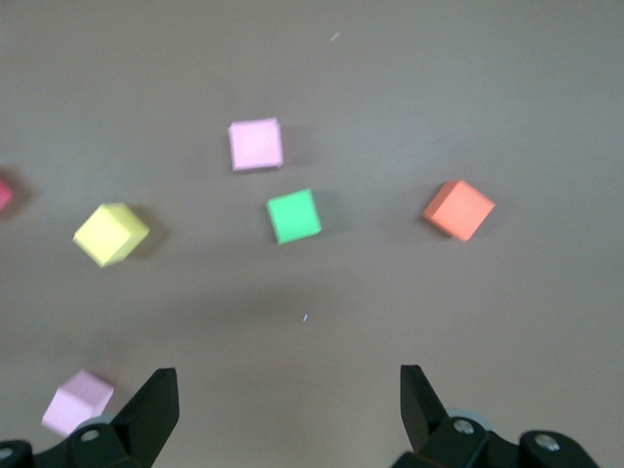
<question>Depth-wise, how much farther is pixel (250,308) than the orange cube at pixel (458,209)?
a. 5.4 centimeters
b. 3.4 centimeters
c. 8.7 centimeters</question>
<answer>c. 8.7 centimeters</answer>
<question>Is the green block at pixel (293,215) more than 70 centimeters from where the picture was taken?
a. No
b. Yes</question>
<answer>a. No</answer>
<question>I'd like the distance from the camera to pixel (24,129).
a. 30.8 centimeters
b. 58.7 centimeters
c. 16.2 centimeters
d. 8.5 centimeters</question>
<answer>b. 58.7 centimeters</answer>
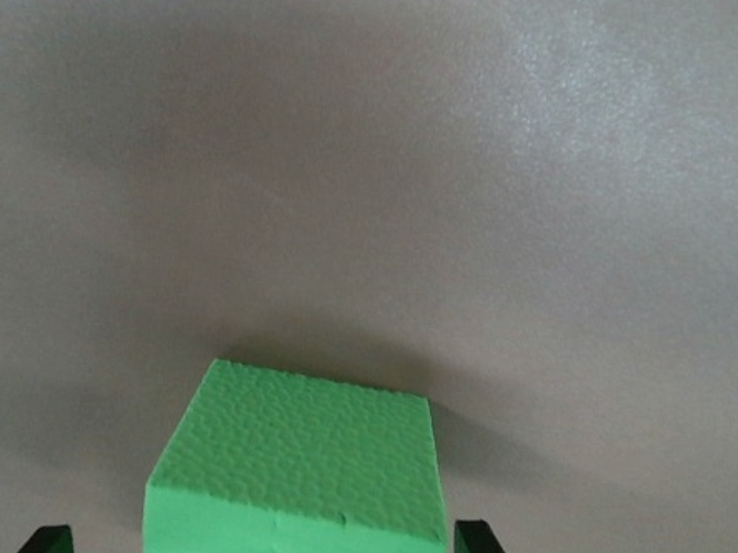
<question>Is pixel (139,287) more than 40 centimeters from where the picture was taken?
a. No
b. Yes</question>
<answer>a. No</answer>
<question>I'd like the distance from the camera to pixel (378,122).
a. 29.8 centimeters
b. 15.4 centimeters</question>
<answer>b. 15.4 centimeters</answer>
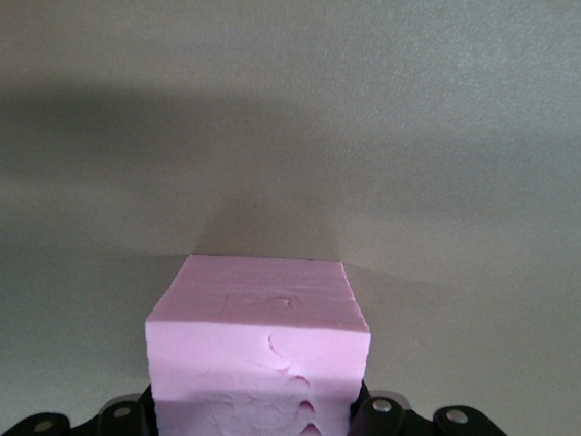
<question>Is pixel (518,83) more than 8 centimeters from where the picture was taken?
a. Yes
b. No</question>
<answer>a. Yes</answer>
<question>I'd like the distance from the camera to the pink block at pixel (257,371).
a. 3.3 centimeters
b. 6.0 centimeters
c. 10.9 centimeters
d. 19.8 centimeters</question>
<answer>c. 10.9 centimeters</answer>
